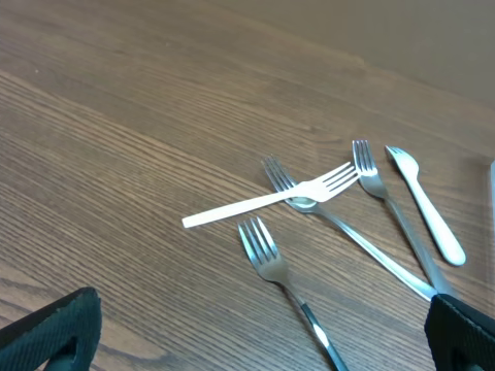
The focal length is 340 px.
what's the side-to-side gap from the fingers to the white fork at pixel (321, 189)
Reply in plain English.
53mm to the right, more or less.
Is the metal fork at pixel (266, 258) still farther away than 250mm along the line the tool tip is pointing? (Y/N)
N
how far till the fingertips are even with the white fork at pixel (321, 189)
Reply in plain English.
Close to 220mm.
